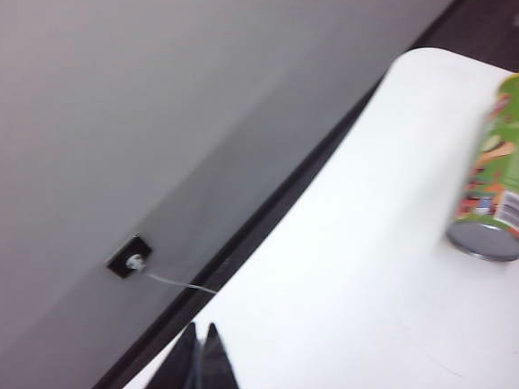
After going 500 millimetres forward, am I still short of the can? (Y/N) N
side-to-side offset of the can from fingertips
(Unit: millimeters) 235 millimetres right
